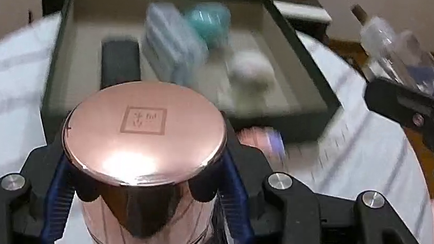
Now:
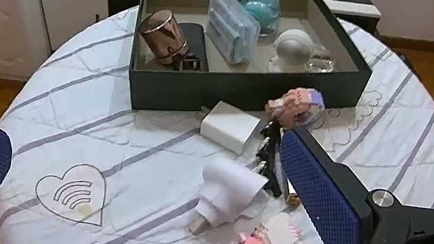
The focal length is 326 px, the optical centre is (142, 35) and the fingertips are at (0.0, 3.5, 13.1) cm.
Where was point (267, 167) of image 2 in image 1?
[215, 231]
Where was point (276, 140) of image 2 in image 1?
[223, 194]
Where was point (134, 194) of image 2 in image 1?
out of view
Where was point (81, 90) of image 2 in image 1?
out of view
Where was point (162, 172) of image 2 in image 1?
[84, 238]
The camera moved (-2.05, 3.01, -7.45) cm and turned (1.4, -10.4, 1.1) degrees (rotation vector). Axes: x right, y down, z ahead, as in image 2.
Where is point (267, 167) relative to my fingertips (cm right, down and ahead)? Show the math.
Match in image 1: (215, 231)
Lens distortion: too large to triangulate
Depth by eye ~ 26.9 cm
Right of the camera ~ 11.6 cm
Down from the camera ~ 12.2 cm
From the fingertips = (right, down, depth) - fingertips = (11.6, 12.2, 26.9) - (0.0, 3.5, 13.1) = (11.6, 8.7, 13.8) cm
If I closed now, would that point be between the fingertips? no
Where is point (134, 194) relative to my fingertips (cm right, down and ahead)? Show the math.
Match in image 1: out of view, so can't triangulate
Depth by eye ~ 26.3 cm
Right of the camera ~ -0.7 cm
Down from the camera ~ 13.9 cm
From the fingertips = (right, down, depth) - fingertips = (-0.7, 13.9, 26.3) - (0.0, 3.5, 13.1) = (-0.7, 10.4, 13.2) cm
If I closed now, would that point be between the fingertips? no
